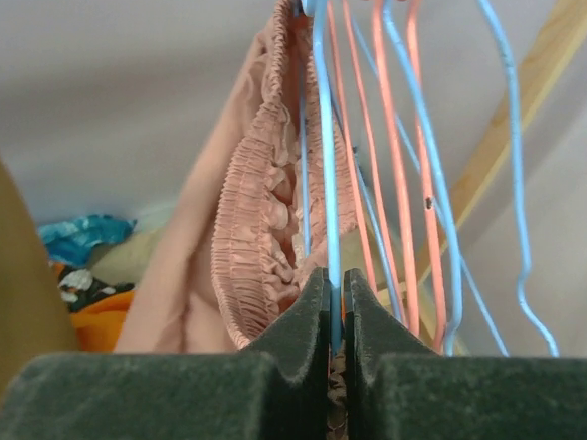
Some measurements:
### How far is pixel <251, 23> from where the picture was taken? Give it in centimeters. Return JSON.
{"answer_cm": 47.7}

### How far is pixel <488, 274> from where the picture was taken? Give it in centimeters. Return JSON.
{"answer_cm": 52.2}

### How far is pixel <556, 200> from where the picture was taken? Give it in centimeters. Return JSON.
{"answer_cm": 39.7}

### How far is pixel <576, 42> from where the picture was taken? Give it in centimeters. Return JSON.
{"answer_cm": 23.9}

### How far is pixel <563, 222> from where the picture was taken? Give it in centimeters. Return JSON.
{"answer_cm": 39.6}

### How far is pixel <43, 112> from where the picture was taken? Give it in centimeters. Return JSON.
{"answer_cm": 47.6}

